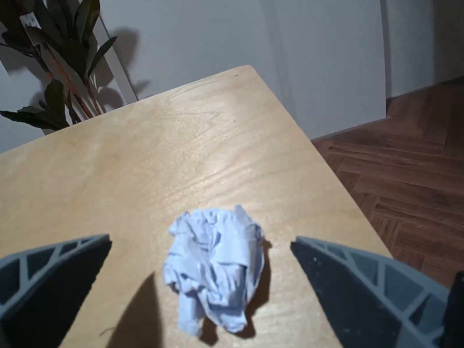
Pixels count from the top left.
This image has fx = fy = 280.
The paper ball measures 4 centimeters across.
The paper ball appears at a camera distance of 10 centimeters.
